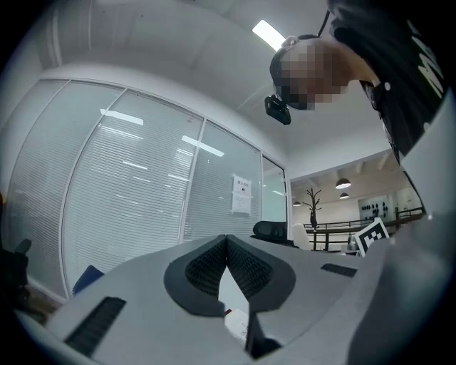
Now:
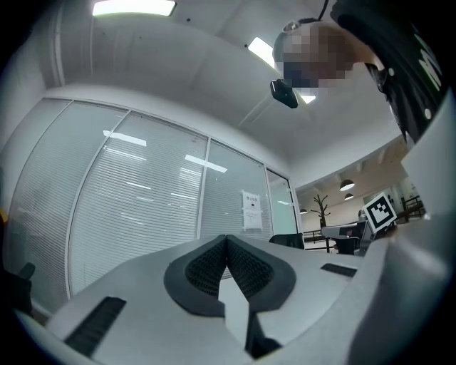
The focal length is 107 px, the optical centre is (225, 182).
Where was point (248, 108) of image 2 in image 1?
[250, 92]
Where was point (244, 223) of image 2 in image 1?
[232, 206]
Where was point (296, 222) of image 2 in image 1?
[287, 212]
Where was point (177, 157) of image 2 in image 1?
[172, 136]
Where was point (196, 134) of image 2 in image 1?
[192, 114]
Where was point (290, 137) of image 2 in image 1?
[291, 127]
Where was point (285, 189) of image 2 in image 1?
[280, 179]
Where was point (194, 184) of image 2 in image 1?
[185, 164]
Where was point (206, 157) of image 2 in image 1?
[200, 138]
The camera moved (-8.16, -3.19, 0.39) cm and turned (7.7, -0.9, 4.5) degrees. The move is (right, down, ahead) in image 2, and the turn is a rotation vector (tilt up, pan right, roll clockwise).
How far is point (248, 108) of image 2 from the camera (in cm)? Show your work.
Match in image 1: (250, 92)
Lens distortion: too large to triangulate
Depth by eye ≈ 199.4 cm
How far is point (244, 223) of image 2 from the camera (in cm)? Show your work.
Match in image 1: (232, 206)
Lens distortion: small
With the camera's turn undone = (232, 206) rotated by (-7.7, 0.9, -4.5) degrees = (237, 221)
Shift in x = 237 - 244 = -7 px, too small to triangulate
Depth by eye ≈ 115.6 cm
